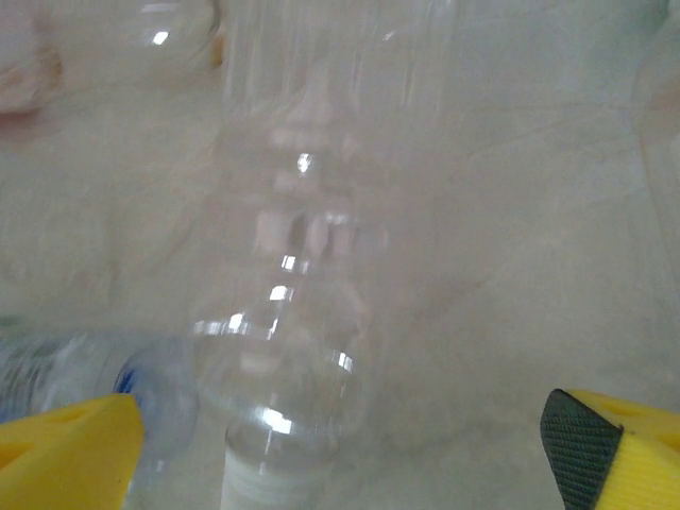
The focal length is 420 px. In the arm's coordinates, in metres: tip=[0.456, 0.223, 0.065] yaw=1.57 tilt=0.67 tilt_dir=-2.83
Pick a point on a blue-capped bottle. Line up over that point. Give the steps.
Blue-capped bottle: pixel (96, 383)
Where the gripper would land: (375, 386)
Offset right in the image ≈ -0.069 m
Offset up in the image ≈ 0.005 m
Image right, in the arm's axes = (cos(yaw), sin(yaw)) = (cos(1.57), sin(1.57)) = (0.001, 1.000)
Image up, in the arm's axes = (-sin(yaw), cos(yaw)) = (-1.000, 0.001)
Move = offset right × image right + offset up × image up = -0.069 × (0.001, 1.000) + 0.005 × (-1.000, 0.001) = (-0.005, -0.069) m
Goal = tip + move = (0.456, 0.223) + (-0.005, -0.069) = (0.451, 0.154) m
Distance to move = √((-0.005)² + (-0.069)²) = 0.069 m
Lined up already (within 0.02 m)? 0.069 ≥ 0.02, so no
